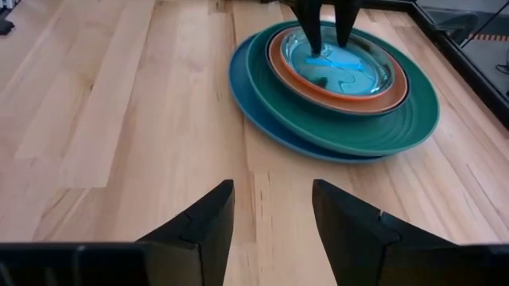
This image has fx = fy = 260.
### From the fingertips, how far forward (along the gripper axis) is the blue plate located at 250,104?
20.1 centimeters

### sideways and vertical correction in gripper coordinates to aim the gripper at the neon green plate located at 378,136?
Right 13.6 centimeters and down 4.1 centimeters

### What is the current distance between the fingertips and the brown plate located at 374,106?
24.2 centimeters

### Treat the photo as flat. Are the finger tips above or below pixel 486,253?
Above

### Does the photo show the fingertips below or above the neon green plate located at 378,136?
Below

